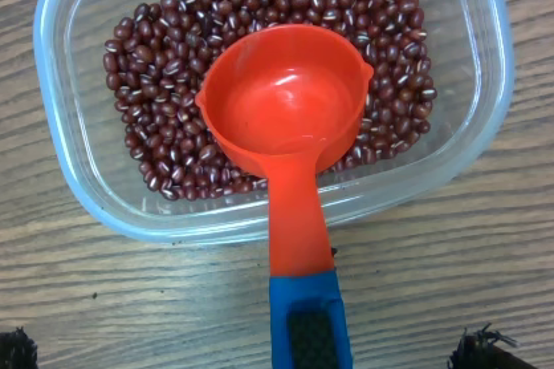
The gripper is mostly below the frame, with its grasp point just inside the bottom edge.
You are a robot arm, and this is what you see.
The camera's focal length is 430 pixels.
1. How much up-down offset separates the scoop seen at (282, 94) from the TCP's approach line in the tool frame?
Up 35 millimetres.
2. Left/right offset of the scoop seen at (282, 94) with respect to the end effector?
Right 15 millimetres.
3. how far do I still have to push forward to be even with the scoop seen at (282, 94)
115 millimetres.
